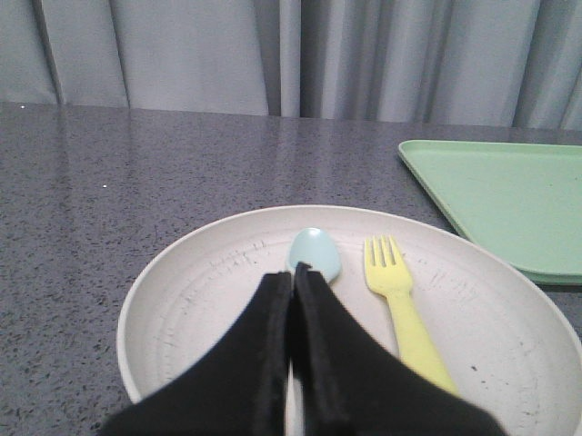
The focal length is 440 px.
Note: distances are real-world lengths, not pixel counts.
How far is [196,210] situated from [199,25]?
33.4 centimetres

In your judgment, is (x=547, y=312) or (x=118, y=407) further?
(x=547, y=312)

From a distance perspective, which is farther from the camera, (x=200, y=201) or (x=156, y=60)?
(x=156, y=60)

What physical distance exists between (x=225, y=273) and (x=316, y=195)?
14.7cm

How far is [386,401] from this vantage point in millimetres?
62

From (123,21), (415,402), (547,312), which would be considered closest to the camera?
(415,402)

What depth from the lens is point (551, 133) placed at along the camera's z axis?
2.057 ft

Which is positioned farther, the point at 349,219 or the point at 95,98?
the point at 95,98

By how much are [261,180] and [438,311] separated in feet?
0.70

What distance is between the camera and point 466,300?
0.822 feet

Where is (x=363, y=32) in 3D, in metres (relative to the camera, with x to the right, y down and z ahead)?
(0.098, -0.227, 0.613)

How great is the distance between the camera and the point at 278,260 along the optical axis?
0.28m

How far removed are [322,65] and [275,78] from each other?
0.07m

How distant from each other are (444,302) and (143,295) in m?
0.16

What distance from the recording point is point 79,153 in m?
0.45

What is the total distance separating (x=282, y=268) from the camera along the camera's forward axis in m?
0.28

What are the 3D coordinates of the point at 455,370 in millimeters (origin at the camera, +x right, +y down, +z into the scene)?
(75, 79, 207)

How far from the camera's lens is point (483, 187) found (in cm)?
41.2

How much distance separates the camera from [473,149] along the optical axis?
0.51m

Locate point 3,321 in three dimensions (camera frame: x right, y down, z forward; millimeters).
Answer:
(-143, 61, 223)

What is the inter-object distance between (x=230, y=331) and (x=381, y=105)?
0.60m

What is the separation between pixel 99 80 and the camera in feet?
1.99

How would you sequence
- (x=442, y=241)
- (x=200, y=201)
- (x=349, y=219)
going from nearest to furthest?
(x=442, y=241) < (x=349, y=219) < (x=200, y=201)
